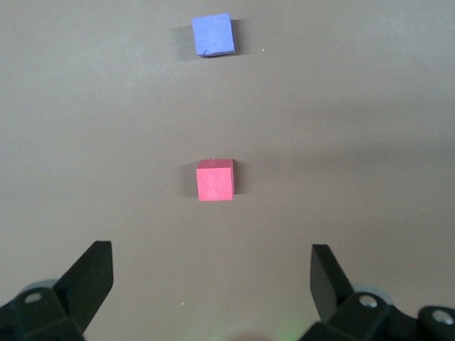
Hey, is the hand aimed at the block at (214, 173) to within about 1 in?
A) Yes
B) No
Answer: B)
What's the depth of the block at (214, 173) in this frame?
A) 22.9 in
B) 10.7 in
Answer: A)
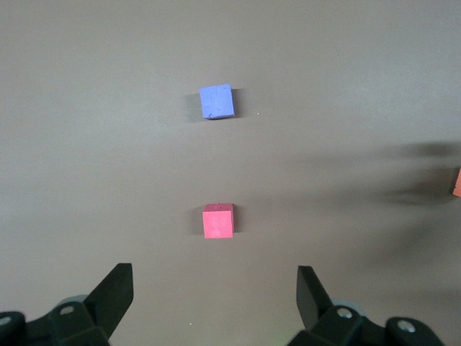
Hey, is the hand aimed at the block at (218, 215) to within about 1 in?
A) Yes
B) No
Answer: B)
What's the depth of the block at (218, 215) in this frame?
A) 22.9 in
B) 11.7 in
Answer: A)
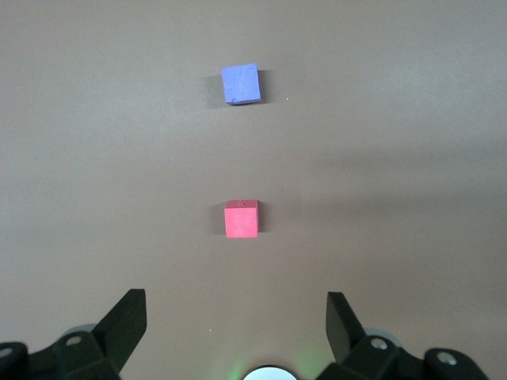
What's the depth of the block at (242, 90) in this frame?
A) 13.0 in
B) 20.8 in
Answer: B)
